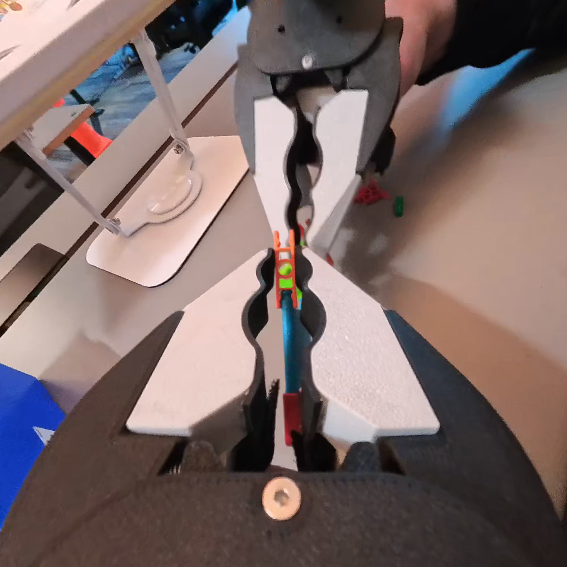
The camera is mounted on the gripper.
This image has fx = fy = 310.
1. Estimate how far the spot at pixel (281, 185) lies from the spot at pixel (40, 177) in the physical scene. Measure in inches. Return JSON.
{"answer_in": 56.3}
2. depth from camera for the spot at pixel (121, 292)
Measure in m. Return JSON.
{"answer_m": 0.327}
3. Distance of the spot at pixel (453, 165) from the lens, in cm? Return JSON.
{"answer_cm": 25.4}
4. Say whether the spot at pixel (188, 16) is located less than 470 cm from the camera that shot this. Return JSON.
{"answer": true}
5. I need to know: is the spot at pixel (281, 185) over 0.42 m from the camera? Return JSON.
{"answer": false}
